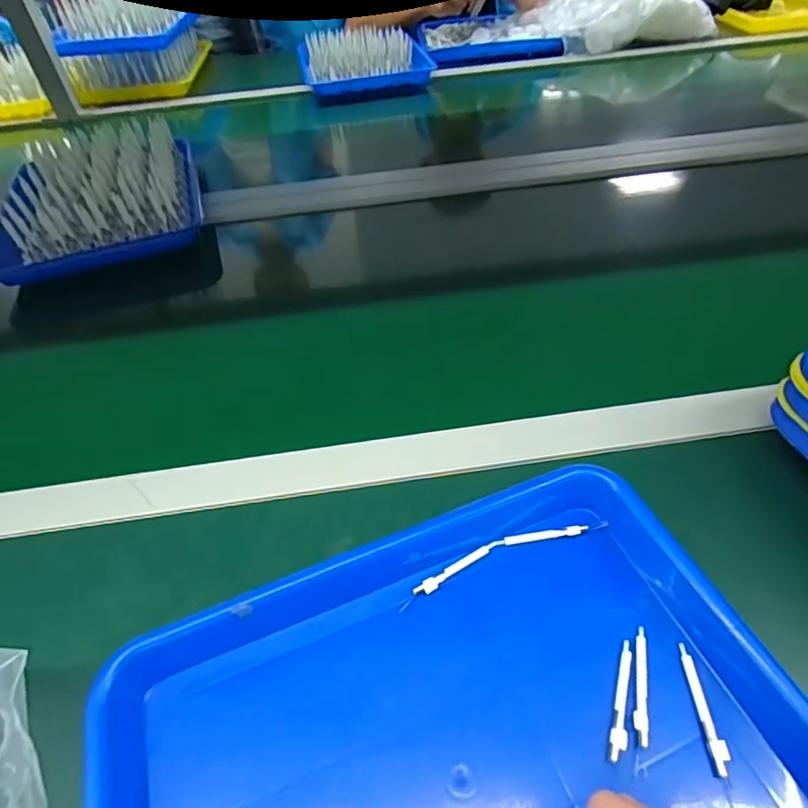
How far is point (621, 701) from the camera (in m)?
0.272
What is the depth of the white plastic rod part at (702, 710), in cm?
27.1
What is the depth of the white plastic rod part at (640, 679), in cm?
27.8
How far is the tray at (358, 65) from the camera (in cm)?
96.7
